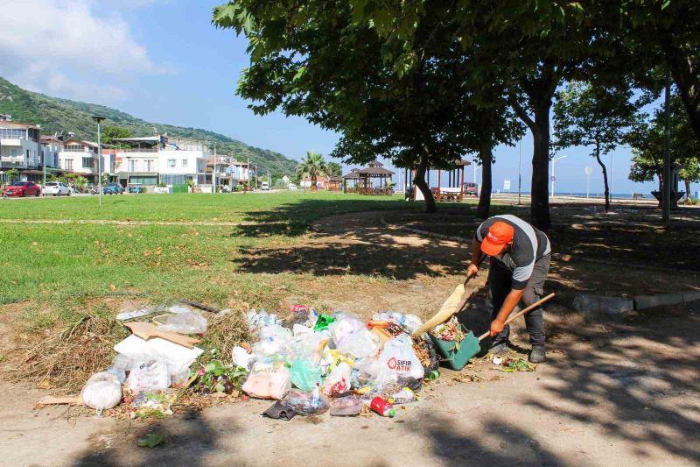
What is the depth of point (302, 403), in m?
3.861
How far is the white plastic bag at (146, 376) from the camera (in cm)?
410.2
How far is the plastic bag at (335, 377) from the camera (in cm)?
410.5
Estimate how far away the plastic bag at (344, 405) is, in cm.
386.7
